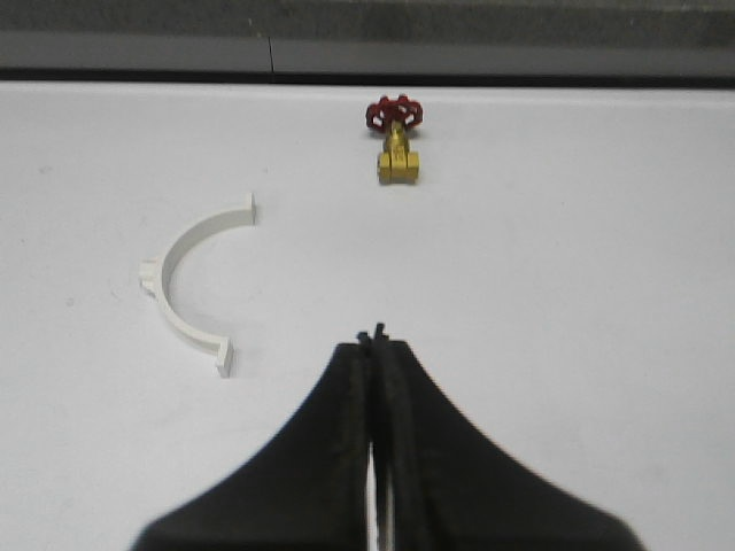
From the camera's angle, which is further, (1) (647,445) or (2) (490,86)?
(2) (490,86)

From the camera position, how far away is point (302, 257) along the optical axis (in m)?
0.441

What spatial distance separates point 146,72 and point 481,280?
1.247 feet

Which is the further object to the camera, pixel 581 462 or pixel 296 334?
pixel 296 334

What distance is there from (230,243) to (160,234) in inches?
2.20

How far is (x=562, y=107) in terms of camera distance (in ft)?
1.827

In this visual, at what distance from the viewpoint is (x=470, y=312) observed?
418mm

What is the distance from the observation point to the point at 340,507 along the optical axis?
6.2cm

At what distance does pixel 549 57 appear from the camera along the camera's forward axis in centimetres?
55.2

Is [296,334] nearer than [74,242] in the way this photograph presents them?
Yes

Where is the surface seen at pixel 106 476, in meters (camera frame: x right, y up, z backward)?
(-0.158, -0.137, -0.342)

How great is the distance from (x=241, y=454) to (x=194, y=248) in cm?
16.6

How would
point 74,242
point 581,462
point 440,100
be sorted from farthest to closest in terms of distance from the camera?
point 440,100, point 74,242, point 581,462

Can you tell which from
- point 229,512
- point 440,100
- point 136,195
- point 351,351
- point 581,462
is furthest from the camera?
point 440,100

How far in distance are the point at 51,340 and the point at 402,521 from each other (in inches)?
15.51

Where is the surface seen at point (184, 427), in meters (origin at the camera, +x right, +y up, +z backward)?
(-0.117, -0.113, -0.361)

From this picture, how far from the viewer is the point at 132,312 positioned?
0.407 m

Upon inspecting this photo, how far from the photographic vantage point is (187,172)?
1.594ft

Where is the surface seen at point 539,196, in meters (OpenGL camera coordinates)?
(0.147, 0.046, -0.486)

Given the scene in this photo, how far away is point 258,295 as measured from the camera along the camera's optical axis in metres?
0.419

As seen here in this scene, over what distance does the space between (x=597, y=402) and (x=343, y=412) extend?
341mm

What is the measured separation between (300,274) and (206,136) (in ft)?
0.574

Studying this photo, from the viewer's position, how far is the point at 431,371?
1.280 ft
